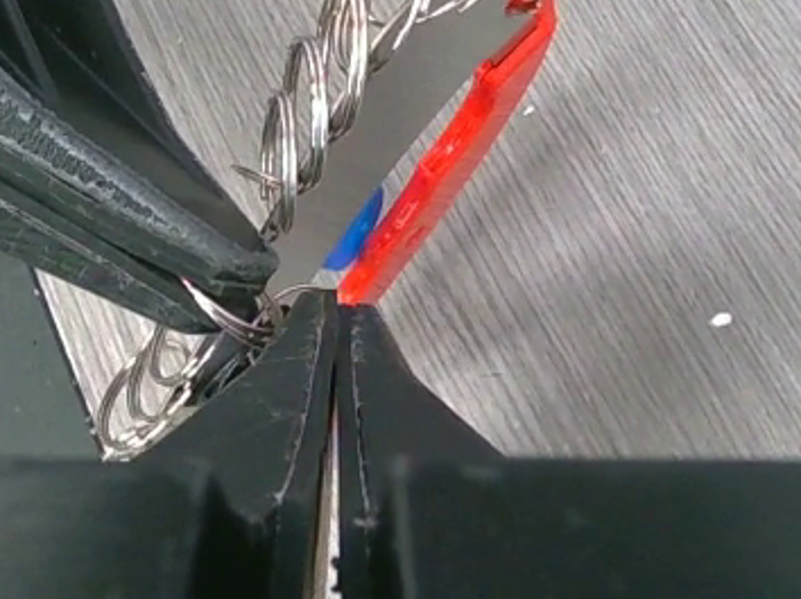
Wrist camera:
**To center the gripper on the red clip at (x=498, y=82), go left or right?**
Right, that's it.

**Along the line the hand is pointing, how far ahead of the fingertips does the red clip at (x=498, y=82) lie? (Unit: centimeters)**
Estimated 3.3 cm.

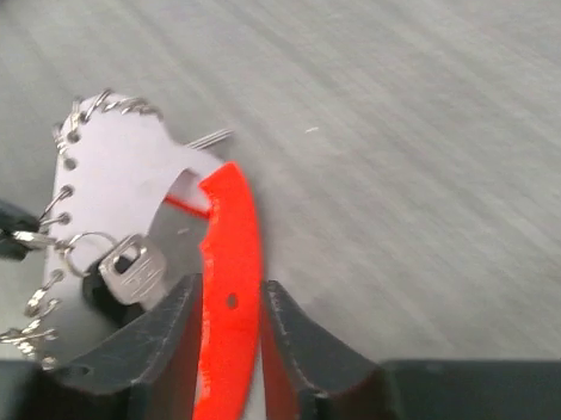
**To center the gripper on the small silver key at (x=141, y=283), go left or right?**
Left, that's it.

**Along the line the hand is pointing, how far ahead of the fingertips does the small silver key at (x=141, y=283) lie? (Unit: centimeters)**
Estimated 1.2 cm.

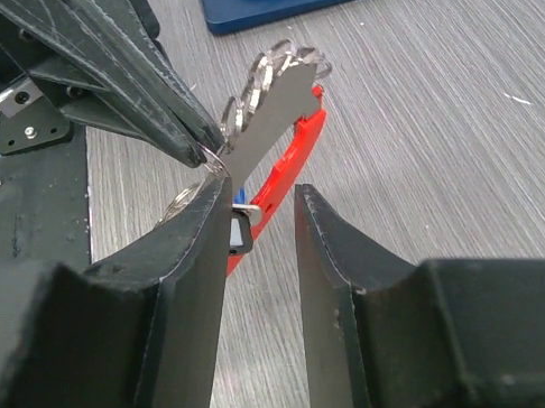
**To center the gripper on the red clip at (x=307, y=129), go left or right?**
Right, that's it.

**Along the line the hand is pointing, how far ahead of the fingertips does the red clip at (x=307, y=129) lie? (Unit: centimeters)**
Estimated 3.9 cm.

